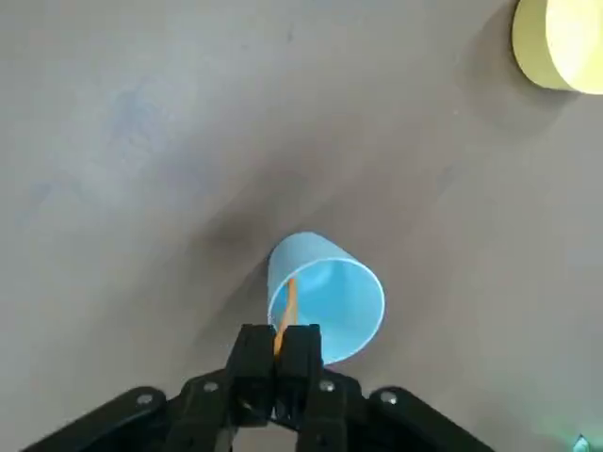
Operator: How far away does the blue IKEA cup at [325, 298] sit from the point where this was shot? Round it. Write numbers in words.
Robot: Thirty centimetres
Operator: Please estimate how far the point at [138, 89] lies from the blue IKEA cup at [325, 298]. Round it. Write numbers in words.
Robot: Twenty-one centimetres
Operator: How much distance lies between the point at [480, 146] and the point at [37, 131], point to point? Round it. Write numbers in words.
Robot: Thirty-five centimetres
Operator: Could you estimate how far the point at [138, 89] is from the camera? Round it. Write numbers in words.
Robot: Twenty-five centimetres
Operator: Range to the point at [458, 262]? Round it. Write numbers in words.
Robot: Thirty-five centimetres
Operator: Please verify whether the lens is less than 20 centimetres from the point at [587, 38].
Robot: No
